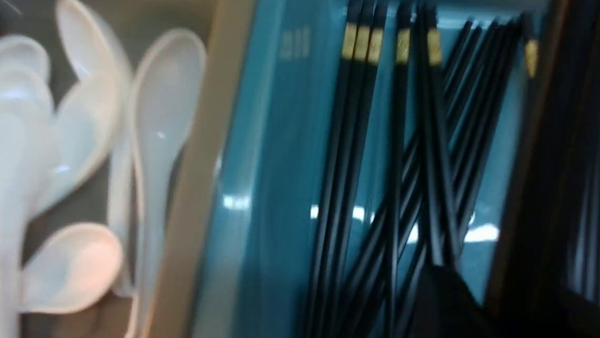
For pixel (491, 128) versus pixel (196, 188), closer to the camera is pixel (196, 188).
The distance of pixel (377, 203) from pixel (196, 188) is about 11.3 centimeters.
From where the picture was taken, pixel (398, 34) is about 24.9 centimeters away.
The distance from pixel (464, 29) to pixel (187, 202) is 17.7 centimeters.
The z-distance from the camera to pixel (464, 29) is 24.9 centimeters.
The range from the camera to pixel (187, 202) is 14.8 centimeters.
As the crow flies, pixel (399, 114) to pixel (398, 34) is 4.3 centimeters.
